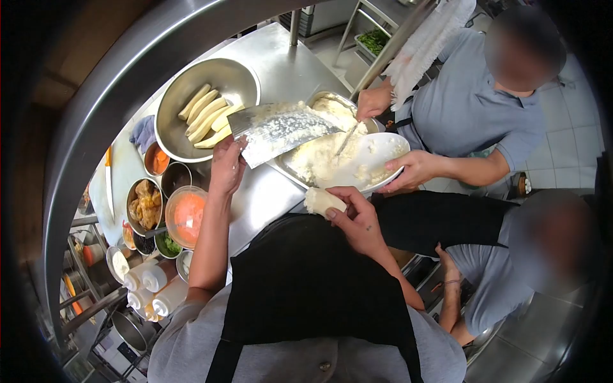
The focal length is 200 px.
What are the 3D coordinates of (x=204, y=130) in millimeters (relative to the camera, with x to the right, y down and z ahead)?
(-342, -230, 533)

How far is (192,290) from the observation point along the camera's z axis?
0.315 meters

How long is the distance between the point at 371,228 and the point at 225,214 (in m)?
0.282

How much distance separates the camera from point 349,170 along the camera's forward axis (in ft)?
1.737

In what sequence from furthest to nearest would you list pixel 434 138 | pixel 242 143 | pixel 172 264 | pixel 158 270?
pixel 434 138
pixel 172 264
pixel 158 270
pixel 242 143

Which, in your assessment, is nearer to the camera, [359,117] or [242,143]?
[242,143]

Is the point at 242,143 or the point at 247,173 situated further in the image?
the point at 247,173

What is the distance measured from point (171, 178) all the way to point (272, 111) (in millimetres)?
405

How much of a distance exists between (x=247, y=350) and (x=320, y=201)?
24.6cm

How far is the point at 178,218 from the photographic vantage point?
1.331 feet

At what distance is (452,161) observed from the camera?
0.355 meters

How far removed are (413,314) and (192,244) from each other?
0.479 metres

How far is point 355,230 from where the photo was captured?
320mm

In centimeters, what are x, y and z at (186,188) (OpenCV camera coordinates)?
(-30.5, -3.3, 41.2)

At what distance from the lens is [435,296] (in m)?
0.969

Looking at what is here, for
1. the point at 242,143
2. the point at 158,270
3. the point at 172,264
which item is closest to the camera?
the point at 242,143

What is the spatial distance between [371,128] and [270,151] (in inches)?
16.22

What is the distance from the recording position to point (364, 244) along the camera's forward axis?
12.76 inches

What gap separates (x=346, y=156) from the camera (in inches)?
22.13

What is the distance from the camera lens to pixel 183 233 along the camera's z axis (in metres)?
0.408

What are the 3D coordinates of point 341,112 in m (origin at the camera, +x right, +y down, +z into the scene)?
(0.104, -0.300, 0.606)

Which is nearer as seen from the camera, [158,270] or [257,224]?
[158,270]

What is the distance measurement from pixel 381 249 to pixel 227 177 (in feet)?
1.016
